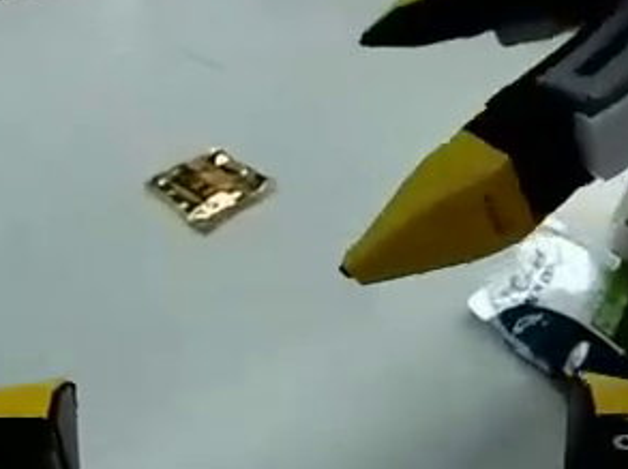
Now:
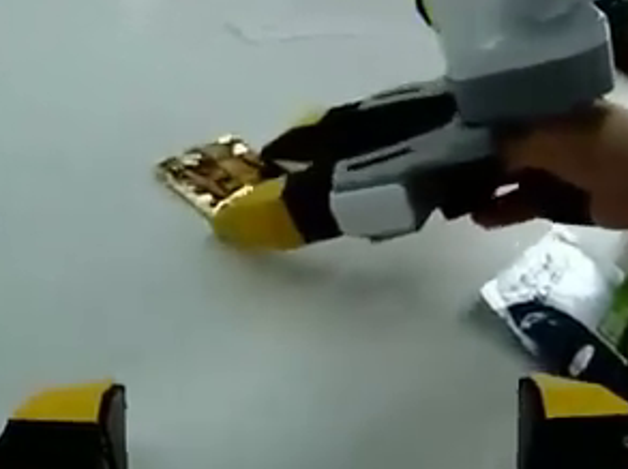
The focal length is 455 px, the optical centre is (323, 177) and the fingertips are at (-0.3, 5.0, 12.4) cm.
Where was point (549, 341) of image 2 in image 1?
[542, 343]
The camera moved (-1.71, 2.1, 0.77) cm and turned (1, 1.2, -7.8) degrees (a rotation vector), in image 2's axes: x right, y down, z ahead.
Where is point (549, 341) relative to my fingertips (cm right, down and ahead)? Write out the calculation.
In image 1: (542, 343)
Lens distortion: too large to triangulate
Depth: about 19.9 cm
Right of the camera: about 11.5 cm
Down from the camera: about 8.3 cm
From the fingertips = (right, down, depth) - fingertips = (11.5, 8.3, 19.9) - (-0.3, 5.0, 12.4) = (11.8, 3.3, 7.5) cm
Would the fingertips close on that exact spot? no
